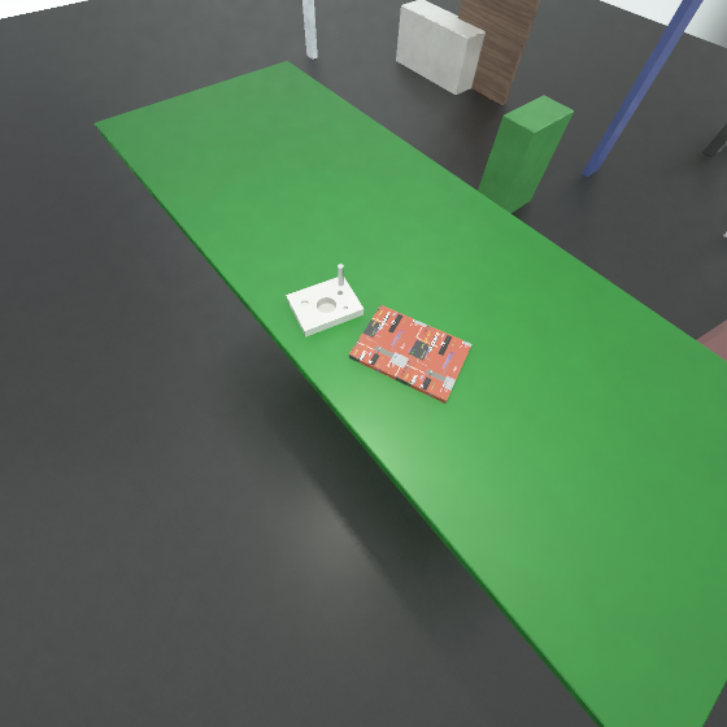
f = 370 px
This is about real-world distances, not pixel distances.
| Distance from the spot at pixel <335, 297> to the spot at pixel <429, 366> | 8.3 inches |
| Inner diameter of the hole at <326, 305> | 1.4 inches |
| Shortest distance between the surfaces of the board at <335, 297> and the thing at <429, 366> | 0.8 inches |
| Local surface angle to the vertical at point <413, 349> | 90 degrees |
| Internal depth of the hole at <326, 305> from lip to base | 0.7 inches |
